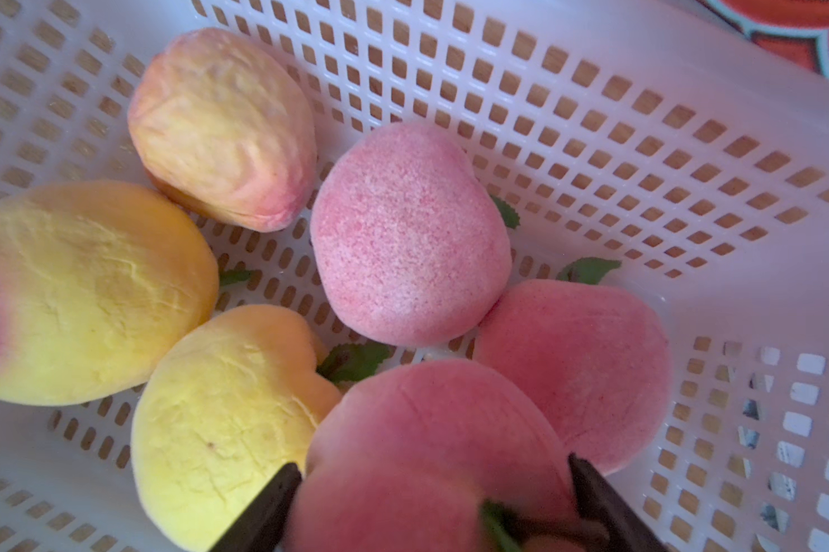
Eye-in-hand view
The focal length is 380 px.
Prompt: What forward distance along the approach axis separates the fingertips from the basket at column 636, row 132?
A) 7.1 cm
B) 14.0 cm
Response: A)

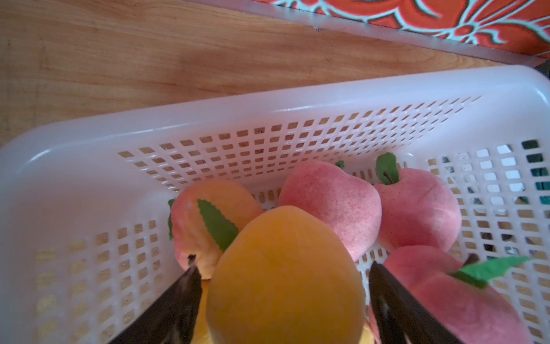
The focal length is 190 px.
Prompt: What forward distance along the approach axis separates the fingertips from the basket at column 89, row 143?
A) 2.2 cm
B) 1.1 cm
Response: A)

